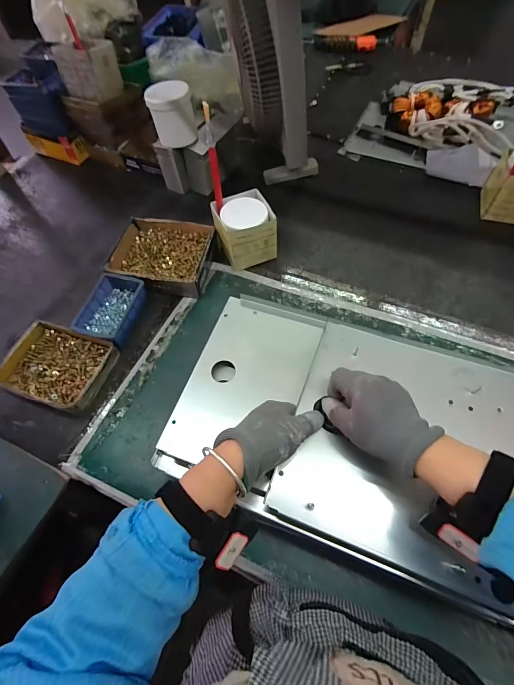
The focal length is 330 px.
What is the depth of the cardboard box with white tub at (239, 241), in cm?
72.3
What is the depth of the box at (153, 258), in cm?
74.9
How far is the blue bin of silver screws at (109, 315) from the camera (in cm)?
67.2
